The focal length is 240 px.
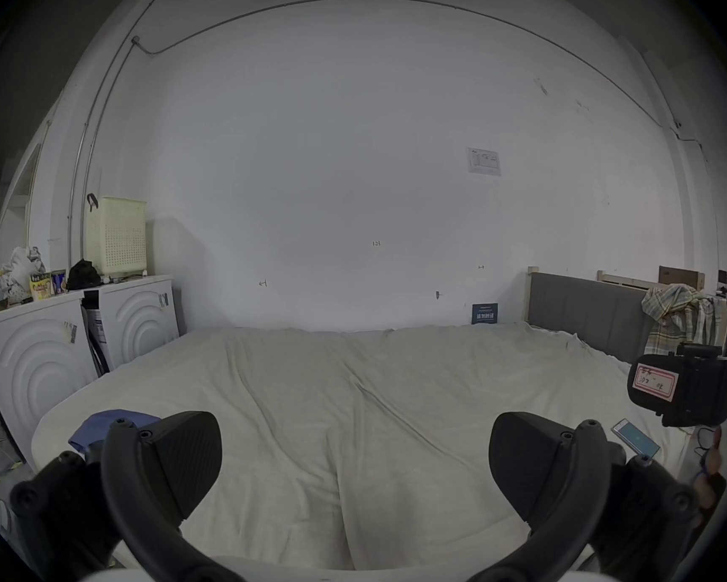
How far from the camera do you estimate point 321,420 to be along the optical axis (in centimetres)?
51.4

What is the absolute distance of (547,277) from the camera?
3.452ft

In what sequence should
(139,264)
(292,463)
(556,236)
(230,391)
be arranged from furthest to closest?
(556,236)
(139,264)
(230,391)
(292,463)

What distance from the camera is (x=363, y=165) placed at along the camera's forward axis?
1.199 meters

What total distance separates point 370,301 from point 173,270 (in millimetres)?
1309

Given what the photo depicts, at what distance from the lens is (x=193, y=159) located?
3.796 ft

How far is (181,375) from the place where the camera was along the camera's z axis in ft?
2.104

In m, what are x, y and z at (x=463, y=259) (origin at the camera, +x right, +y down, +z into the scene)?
(0.562, -0.177, 1.277)

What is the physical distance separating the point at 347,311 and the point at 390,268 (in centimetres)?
33.4

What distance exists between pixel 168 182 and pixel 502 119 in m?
2.258

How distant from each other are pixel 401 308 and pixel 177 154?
5.937ft

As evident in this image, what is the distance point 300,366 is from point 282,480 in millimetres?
484

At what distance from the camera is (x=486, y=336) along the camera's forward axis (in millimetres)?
1055

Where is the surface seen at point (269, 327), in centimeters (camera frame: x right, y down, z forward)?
(-54.2, 21.4, 131.2)

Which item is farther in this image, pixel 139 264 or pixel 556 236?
pixel 556 236

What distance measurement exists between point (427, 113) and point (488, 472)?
162.3 centimetres

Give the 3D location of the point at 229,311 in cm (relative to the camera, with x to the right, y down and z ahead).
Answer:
(-80.5, 12.4, 129.8)

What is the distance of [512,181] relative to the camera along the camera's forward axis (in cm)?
121.0

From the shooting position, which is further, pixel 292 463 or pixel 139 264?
pixel 139 264

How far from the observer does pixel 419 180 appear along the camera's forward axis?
3.980 feet

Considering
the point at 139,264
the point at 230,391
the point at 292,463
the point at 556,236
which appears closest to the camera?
the point at 292,463

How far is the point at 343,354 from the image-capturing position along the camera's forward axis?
918 mm
